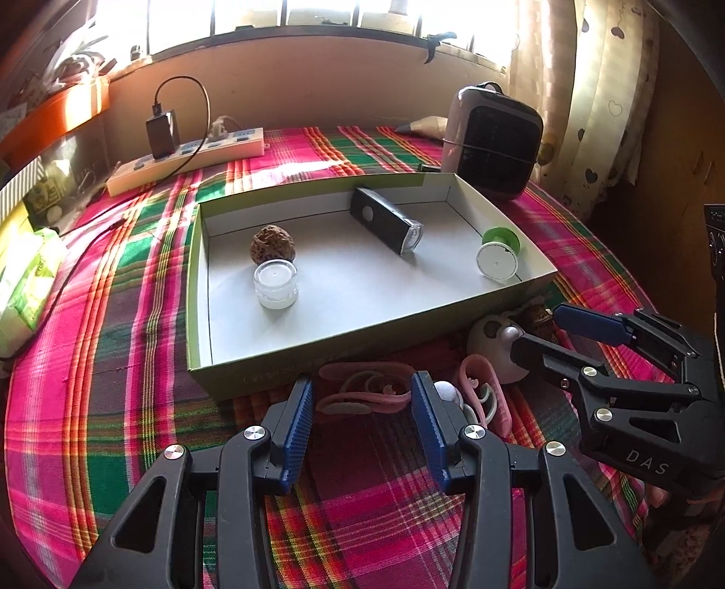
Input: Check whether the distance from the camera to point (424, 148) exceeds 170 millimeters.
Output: Yep.
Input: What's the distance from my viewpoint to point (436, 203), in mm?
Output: 268 millimeters.
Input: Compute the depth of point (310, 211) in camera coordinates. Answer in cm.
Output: 22.5 centimeters.
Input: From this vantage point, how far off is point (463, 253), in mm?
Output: 221 millimeters.
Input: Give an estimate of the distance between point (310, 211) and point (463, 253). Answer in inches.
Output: 5.3 inches.
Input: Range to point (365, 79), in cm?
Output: 42.6 centimeters.
